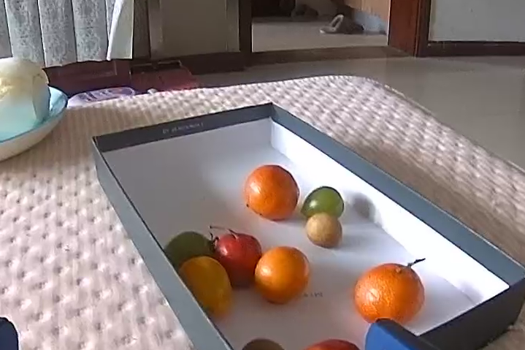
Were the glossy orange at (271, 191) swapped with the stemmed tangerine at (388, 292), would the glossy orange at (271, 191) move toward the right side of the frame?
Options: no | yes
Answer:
yes
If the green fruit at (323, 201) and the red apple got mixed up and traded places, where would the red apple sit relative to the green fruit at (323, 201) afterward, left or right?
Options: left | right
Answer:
right
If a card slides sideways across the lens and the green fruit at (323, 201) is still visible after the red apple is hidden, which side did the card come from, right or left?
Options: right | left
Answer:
left
